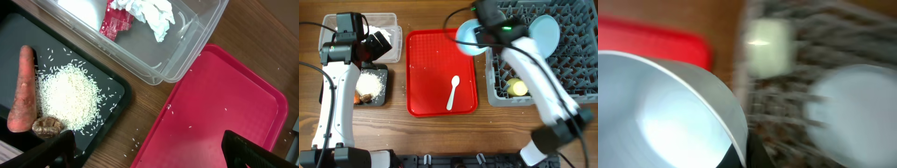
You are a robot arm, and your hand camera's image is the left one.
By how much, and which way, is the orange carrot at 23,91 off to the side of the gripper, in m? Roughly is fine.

0.21 meters left or so.

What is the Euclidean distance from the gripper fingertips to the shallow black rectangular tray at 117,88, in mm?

It's 221 millimeters.

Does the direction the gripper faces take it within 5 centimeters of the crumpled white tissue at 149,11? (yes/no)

no

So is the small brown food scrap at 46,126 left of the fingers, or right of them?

Hmm, left.

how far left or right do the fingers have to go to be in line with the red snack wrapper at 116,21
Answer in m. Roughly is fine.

From here, 0.06 meters left.

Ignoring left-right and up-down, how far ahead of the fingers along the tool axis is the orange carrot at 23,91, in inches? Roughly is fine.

About 6 inches along the axis.

